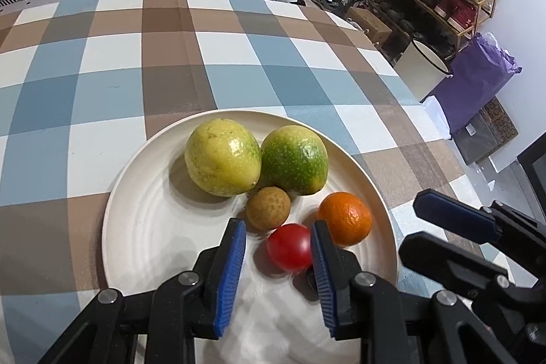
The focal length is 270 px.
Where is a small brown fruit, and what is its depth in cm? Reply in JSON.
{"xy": [268, 208], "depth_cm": 19.2}
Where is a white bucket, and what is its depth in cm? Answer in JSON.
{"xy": [422, 63], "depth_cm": 121.9}
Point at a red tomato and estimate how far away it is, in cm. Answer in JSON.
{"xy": [289, 247], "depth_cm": 18.0}
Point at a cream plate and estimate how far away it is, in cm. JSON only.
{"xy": [145, 234], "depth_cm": 17.0}
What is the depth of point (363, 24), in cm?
155.0
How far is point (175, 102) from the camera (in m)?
0.255
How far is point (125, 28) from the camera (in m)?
0.292
